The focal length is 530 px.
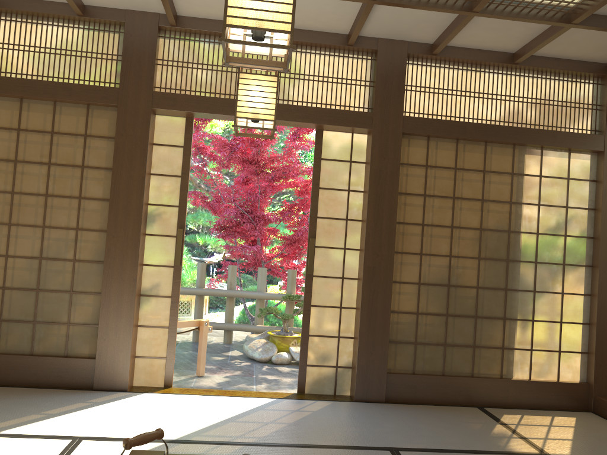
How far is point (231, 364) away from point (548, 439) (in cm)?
324

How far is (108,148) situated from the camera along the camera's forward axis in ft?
13.8

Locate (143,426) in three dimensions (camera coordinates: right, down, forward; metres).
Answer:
(-1.01, 1.26, 3.32)

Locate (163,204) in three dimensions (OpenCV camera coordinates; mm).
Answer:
(-1158, -193, 4344)

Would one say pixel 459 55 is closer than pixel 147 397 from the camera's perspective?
No

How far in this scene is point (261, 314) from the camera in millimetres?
6362

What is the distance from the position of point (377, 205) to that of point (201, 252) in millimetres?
6602

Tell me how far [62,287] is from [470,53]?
385 centimetres

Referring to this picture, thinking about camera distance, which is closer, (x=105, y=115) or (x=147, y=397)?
(x=147, y=397)

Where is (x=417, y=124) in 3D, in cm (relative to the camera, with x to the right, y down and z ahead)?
(95, -86, 438)

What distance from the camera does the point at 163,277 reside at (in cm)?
432

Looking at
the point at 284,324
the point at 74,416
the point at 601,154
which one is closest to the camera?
the point at 74,416

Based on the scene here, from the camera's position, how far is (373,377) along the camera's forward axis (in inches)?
168

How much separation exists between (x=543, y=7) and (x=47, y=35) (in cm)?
373

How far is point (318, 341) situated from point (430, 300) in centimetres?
101

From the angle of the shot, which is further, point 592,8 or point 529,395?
point 529,395

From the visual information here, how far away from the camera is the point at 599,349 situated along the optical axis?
4467mm

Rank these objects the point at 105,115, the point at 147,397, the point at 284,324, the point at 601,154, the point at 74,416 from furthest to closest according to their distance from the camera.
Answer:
the point at 284,324, the point at 601,154, the point at 105,115, the point at 147,397, the point at 74,416

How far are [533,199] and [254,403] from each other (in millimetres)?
2901

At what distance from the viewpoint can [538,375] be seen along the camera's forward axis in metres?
4.50

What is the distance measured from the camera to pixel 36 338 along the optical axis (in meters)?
4.10

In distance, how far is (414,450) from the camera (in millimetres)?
3245

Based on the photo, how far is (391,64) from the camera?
4373mm
